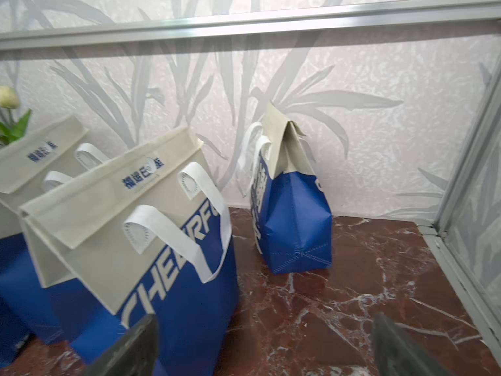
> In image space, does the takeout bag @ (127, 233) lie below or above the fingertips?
above
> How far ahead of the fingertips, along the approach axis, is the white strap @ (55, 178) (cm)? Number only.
18
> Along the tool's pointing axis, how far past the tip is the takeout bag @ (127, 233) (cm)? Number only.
9
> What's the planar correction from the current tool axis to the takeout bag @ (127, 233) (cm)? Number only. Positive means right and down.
[-12, 2]
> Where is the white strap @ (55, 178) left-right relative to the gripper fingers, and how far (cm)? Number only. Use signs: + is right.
-25
